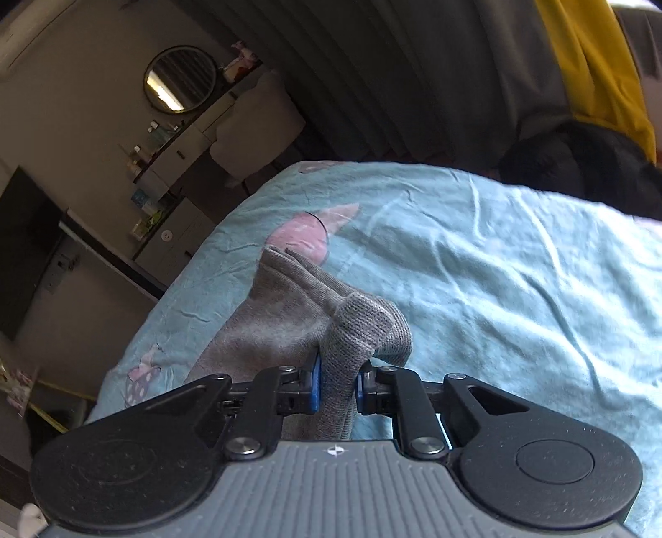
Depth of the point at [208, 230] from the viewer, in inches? Looks like 55.7 in.
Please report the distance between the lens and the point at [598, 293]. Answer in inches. That's 5.3 in.
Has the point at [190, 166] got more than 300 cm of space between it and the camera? no
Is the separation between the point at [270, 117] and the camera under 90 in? yes
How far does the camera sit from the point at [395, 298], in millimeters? The point at [395, 298] sits about 229 mm away.
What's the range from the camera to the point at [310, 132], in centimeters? 157.5 cm, roughly.
